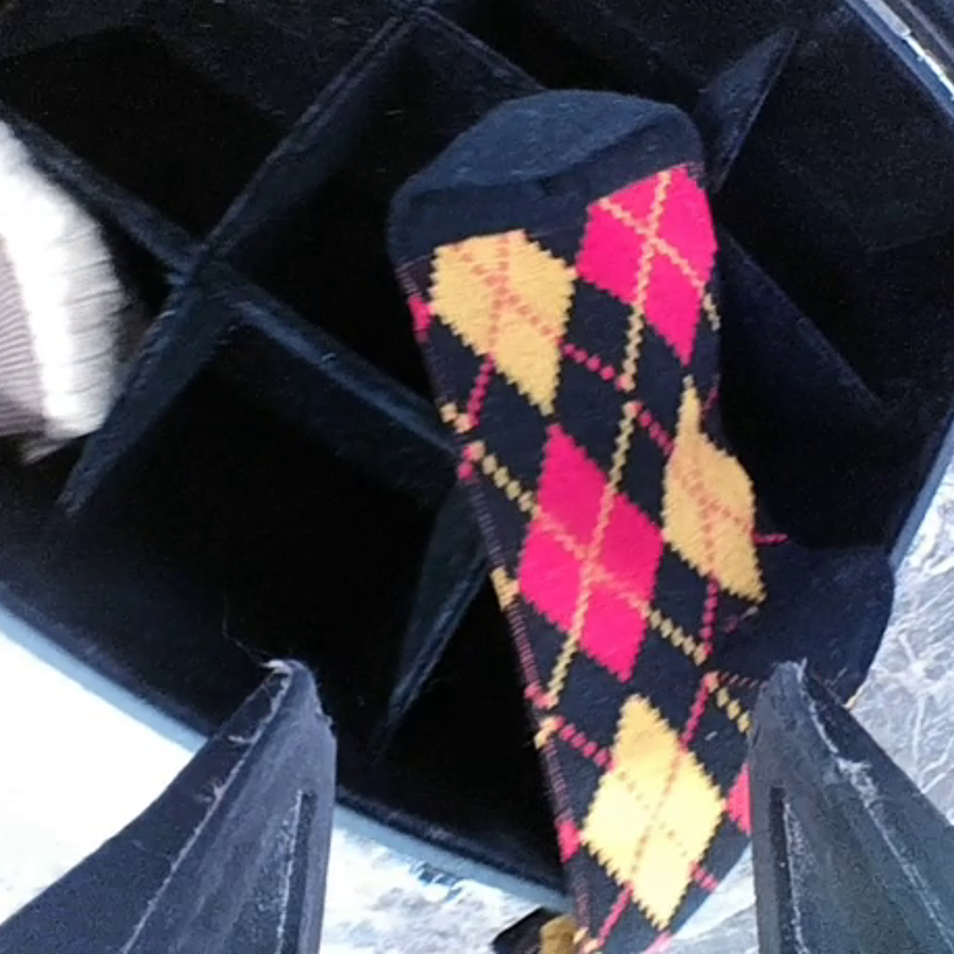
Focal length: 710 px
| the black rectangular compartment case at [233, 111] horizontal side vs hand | left |
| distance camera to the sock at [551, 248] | 15.4cm |
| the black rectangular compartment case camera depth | 17.8cm |
